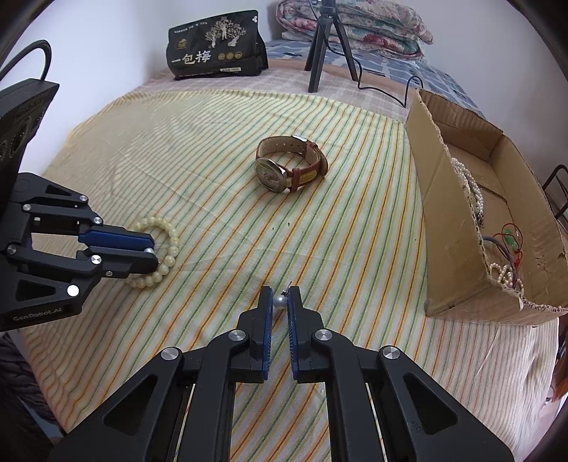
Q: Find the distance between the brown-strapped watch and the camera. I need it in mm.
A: 165 mm
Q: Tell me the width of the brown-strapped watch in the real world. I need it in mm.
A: 58 mm
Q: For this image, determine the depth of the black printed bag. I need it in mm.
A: 323 mm
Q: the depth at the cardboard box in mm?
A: 209 mm
